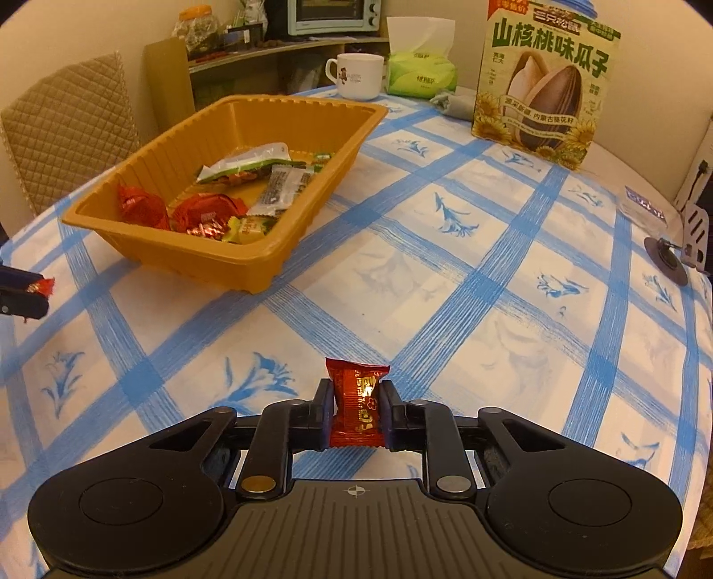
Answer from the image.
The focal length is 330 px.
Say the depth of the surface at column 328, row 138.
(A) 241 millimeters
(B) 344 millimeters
B
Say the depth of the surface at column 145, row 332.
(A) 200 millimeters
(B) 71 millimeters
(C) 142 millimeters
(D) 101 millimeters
A
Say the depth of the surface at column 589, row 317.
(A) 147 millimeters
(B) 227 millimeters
B
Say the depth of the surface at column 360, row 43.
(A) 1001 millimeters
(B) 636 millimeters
A
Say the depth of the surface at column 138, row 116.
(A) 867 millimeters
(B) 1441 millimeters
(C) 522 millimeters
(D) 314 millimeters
A
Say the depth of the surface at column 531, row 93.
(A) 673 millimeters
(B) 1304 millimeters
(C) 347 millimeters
C
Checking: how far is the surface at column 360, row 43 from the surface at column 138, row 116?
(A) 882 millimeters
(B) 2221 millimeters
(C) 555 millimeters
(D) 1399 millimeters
A
